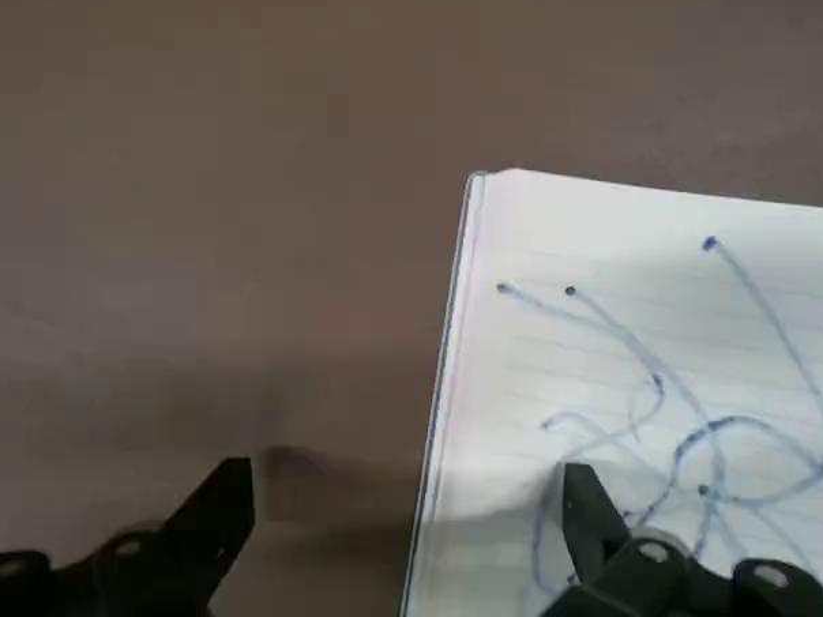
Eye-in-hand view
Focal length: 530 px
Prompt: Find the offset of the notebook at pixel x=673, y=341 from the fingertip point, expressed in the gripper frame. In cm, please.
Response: 7.2 to the right, 4.0 up and 0.7 back

